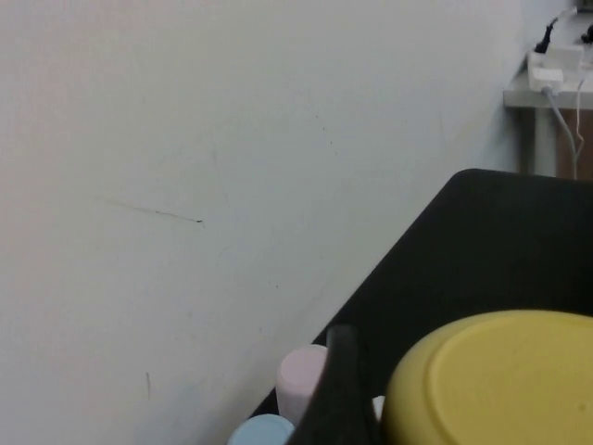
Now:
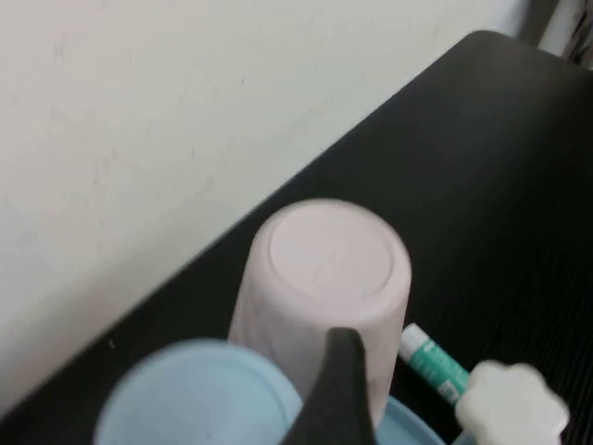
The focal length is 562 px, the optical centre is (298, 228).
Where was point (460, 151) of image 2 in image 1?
[438, 272]
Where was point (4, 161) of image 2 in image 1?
[173, 368]
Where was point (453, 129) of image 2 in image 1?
[434, 257]
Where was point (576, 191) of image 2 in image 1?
[520, 281]
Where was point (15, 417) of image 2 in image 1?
out of view
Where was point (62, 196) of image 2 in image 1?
[199, 374]
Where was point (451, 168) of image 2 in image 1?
[431, 287]
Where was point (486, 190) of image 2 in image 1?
[455, 297]
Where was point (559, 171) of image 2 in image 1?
[509, 269]
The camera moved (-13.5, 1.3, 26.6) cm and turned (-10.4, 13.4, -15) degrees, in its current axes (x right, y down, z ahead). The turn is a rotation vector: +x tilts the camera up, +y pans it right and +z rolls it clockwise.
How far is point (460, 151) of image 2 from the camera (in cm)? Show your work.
Match in image 1: (438, 272)
Lens distortion: small
Corrected for the turn = (438, 272) rotated by (10.4, -13.4, 15) degrees = (302, 187)
Shift in x = 302 - 460 = -158 px
Pixels from centre = 302 - 298 = 4 px
Depth = (focal length × move right - pixels from centre × move ahead) / shift = (562 × (-13.5) - 4 × 26.6) / (-158) = (-7587 - 106.4) / (-158) = -7693.4 / (-158) = 48.7 cm
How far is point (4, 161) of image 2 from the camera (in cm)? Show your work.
Match in image 1: (173, 368)
Lens distortion: small
Corrected for the turn = (173, 368) rotated by (10.4, -13.4, 15) degrees = (9, 215)
Shift in y = 215 - 161 = 54 px
Pixels from centre = 215 - 228 = -13 px
Depth = (focal length × move down - pixels from centre × move ahead) / shift = (562 × 1.3 - (-13) × 26.6) / 54 = (730.6 - (-345.8)) / 54 = 1076.4 / 54 = 19.9 cm
